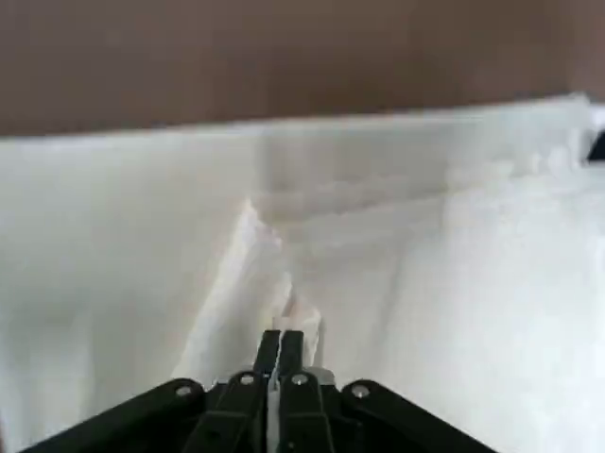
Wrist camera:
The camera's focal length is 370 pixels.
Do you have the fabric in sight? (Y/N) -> Y
